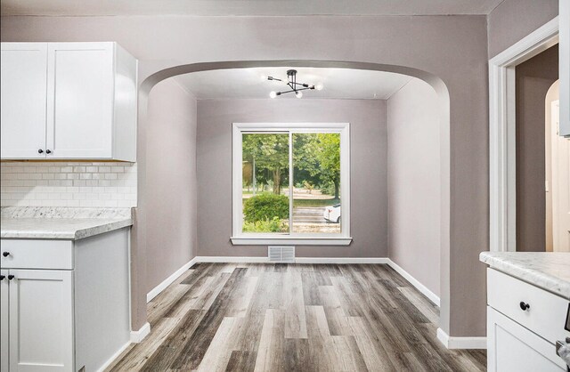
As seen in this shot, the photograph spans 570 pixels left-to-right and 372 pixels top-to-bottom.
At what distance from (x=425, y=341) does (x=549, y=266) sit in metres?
1.71

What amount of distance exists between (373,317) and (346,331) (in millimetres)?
435

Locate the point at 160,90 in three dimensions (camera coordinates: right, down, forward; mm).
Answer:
(-1355, -1044, 4027)

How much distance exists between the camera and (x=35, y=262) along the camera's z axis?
2.06m

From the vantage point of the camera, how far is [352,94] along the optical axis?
518 centimetres

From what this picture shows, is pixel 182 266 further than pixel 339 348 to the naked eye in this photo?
Yes

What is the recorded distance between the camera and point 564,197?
11.5 feet

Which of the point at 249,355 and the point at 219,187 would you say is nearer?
the point at 249,355

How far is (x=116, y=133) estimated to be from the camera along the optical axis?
248cm

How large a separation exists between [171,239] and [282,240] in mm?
1709

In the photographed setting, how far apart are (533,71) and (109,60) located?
296 cm

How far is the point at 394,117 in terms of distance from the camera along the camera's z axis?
512 centimetres

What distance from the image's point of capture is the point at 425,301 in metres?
3.76

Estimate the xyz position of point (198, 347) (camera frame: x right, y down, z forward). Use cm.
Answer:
(-63, 118, 269)

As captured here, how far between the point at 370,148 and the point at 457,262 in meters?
2.98

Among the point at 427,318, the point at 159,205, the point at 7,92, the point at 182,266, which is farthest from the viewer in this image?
the point at 182,266

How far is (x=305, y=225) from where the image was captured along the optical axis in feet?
18.4

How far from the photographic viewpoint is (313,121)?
5.45 m

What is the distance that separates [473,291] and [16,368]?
2976mm

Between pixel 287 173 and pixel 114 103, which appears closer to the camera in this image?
pixel 114 103

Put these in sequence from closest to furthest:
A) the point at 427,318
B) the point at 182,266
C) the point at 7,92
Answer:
the point at 7,92, the point at 427,318, the point at 182,266

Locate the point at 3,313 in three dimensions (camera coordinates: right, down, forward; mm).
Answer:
(-1568, 711, 2055)

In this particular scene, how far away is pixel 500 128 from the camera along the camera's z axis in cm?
261
